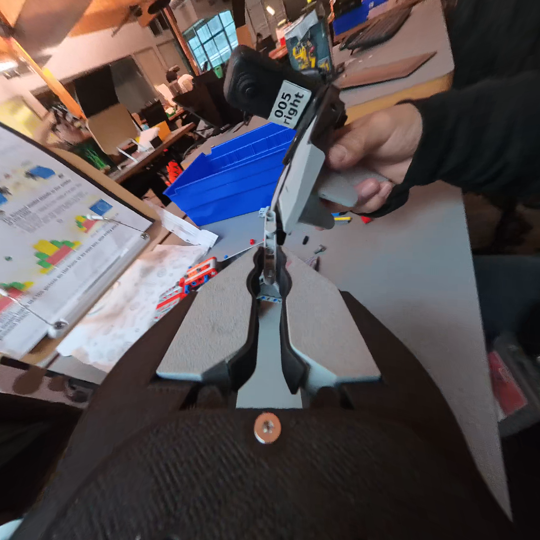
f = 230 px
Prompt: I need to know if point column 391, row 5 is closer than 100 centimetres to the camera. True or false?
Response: False

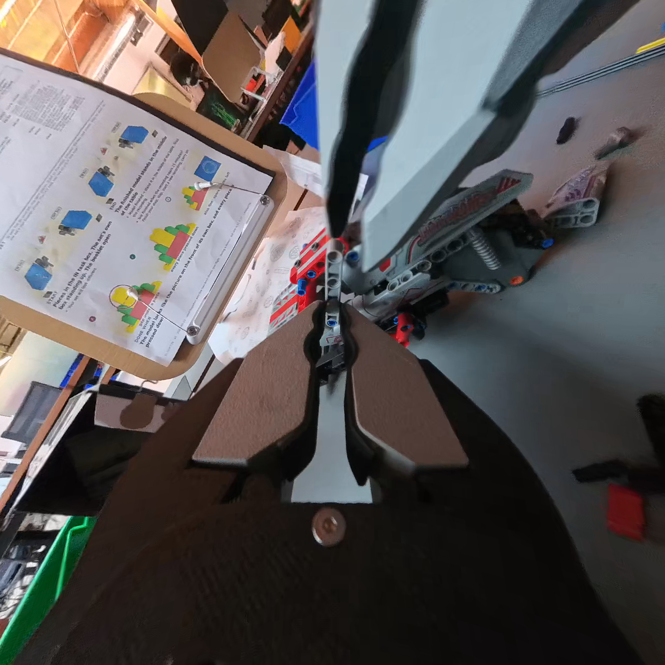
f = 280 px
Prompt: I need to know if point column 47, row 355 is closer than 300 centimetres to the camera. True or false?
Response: False

